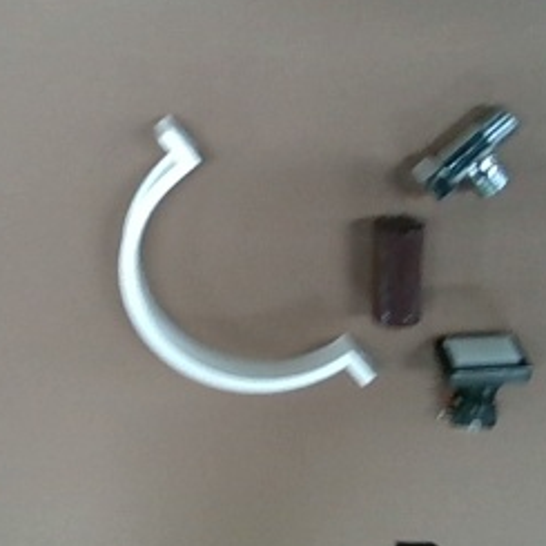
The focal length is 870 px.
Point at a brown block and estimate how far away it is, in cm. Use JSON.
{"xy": [395, 268], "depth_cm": 48.9}
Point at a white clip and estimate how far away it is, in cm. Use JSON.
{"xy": [170, 344], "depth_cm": 51.5}
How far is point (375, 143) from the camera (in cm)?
48.7
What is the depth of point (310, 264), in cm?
51.7
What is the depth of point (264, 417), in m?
0.560
